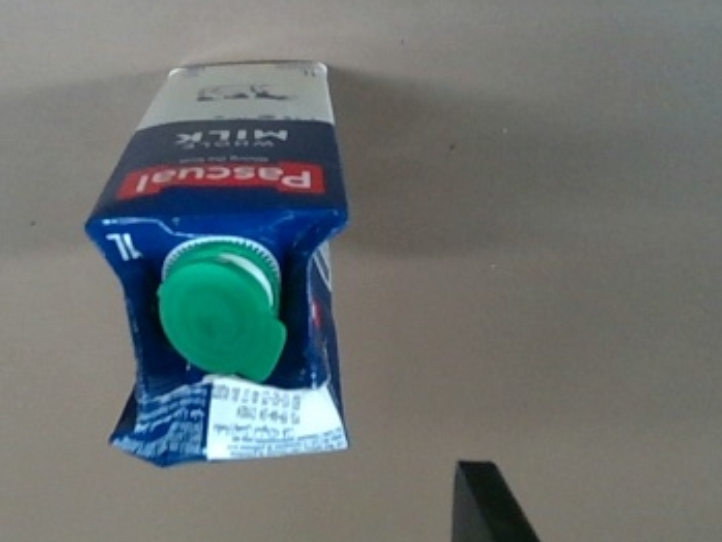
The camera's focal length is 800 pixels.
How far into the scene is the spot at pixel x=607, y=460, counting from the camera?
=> Roughly 495 mm.
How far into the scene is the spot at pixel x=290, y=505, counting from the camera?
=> Roughly 492 mm.
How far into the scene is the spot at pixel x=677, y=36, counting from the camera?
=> Roughly 386 mm.
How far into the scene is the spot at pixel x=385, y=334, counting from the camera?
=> Roughly 444 mm.
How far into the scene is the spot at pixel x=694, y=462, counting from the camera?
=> Roughly 501 mm.
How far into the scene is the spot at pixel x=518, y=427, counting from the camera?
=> Roughly 479 mm.
